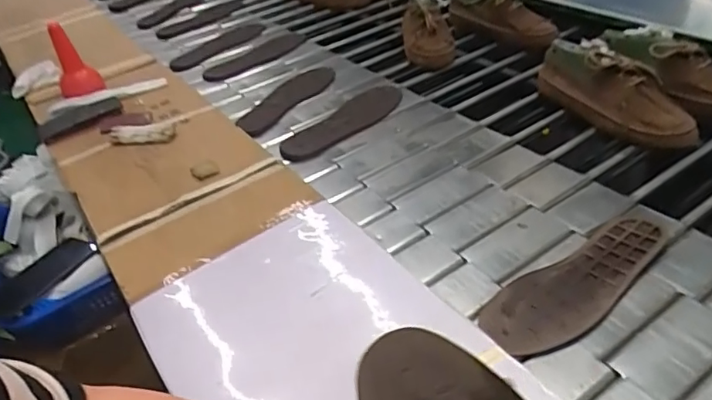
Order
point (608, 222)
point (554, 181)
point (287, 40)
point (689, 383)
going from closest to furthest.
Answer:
point (689, 383), point (608, 222), point (554, 181), point (287, 40)

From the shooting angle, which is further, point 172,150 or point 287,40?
point 287,40

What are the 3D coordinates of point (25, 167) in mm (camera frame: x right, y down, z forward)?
(-578, -57, 936)

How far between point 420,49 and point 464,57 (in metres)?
0.086

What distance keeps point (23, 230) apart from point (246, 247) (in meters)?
0.523

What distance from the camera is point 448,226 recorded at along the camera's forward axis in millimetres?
658

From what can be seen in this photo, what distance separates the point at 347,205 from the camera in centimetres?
71.8

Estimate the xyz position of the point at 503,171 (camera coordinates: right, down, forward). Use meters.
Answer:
(0.202, -0.039, 0.734)

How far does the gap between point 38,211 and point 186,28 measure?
659mm

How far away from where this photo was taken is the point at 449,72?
98.4 cm

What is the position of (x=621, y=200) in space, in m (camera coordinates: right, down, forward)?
(0.324, 0.000, 0.655)

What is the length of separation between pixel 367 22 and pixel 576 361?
991 millimetres

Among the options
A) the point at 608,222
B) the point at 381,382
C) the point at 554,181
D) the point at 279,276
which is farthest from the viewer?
the point at 554,181

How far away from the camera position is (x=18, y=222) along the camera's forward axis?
0.888 metres

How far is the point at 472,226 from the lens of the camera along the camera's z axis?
65.0cm

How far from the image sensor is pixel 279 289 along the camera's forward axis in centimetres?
55.0

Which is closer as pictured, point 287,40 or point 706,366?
point 706,366

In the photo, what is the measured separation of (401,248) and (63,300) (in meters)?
0.507

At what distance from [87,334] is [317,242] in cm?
52.8

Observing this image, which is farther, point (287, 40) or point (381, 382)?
point (287, 40)

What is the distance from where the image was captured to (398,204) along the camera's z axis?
702 millimetres

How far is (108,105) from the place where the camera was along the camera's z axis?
86.4 centimetres

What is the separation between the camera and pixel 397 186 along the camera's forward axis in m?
0.733
